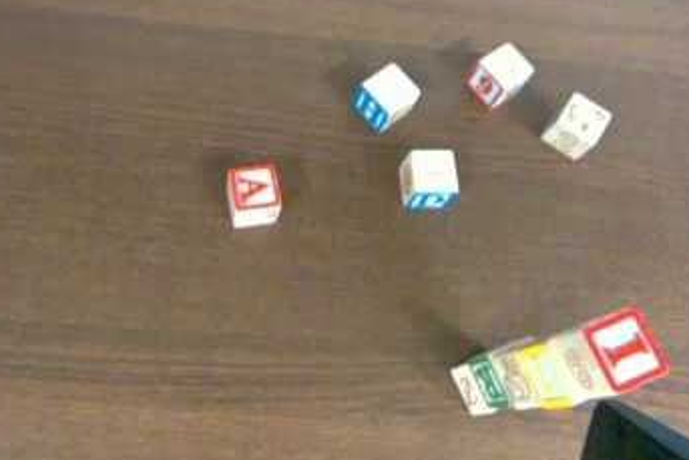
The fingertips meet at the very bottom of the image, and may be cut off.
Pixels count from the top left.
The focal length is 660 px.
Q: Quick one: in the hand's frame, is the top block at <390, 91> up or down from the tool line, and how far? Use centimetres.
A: Down by 5.3 cm
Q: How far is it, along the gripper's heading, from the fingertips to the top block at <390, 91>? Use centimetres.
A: 37.3 cm
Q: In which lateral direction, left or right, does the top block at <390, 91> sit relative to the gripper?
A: Right
